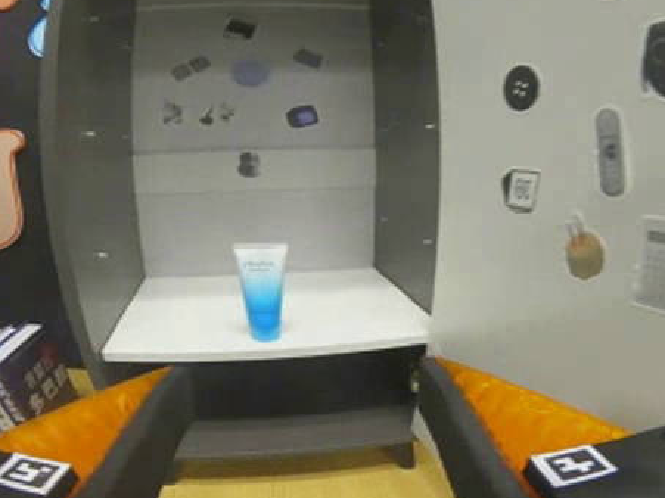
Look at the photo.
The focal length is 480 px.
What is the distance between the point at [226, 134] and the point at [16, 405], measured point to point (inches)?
21.9
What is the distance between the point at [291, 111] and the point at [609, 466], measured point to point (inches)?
28.3
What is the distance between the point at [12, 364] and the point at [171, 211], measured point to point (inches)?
14.3
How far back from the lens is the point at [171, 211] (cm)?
72.6
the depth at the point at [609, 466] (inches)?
3.0
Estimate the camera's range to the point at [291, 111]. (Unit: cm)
72.2
